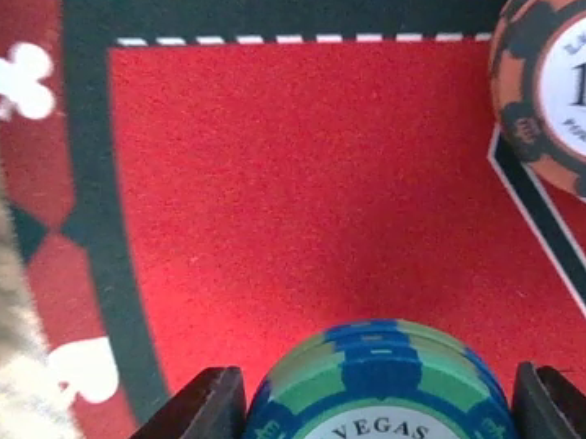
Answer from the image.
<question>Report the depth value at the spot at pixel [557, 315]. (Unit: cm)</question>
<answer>Depth: 12.5 cm.</answer>
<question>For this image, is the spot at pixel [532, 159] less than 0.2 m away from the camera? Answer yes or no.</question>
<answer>Yes</answer>
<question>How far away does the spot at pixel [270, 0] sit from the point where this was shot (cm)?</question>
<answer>12.1 cm or so.</answer>
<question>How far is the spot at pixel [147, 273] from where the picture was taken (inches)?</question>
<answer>It's roughly 5.3 in from the lens.</answer>
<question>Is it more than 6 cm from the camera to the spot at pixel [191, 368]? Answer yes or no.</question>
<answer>Yes</answer>
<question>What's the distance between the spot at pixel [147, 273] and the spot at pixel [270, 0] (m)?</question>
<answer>It's about 0.060 m.</answer>
